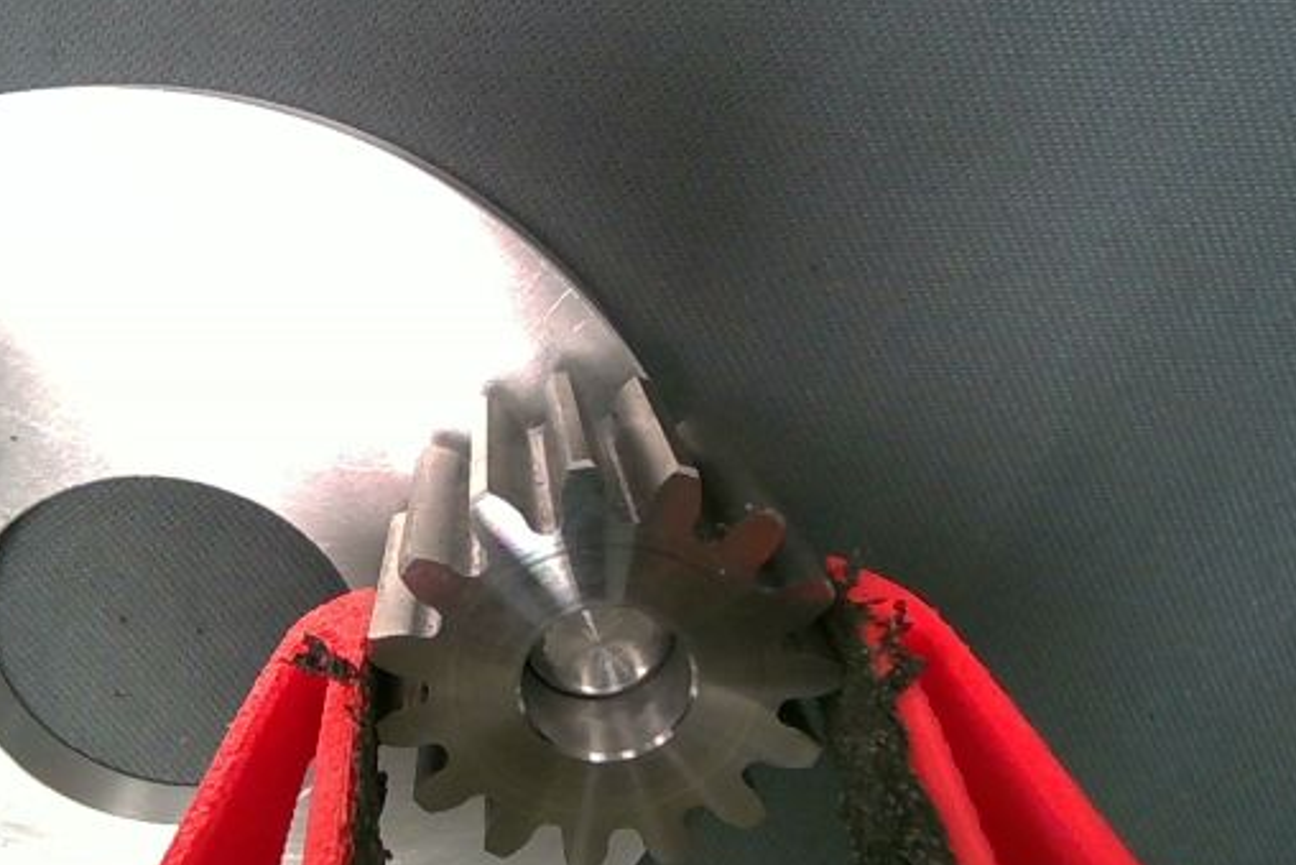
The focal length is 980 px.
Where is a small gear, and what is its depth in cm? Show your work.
Position in the image: (593, 654)
Opposite edges: (417, 478), (759, 821)
Span in the image = sqrt((759 - 417)**2 + (821 - 478)**2) = 484 px
Real span ~ 4.6 cm
Distance from the camera = focal length * real span / span in the image = 980 * 4.6 / 484 = 9.3 cm
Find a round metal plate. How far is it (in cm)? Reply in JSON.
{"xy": [139, 281], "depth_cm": 10.7}
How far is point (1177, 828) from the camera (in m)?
0.148
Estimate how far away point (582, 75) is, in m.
0.110
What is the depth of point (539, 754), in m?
0.086
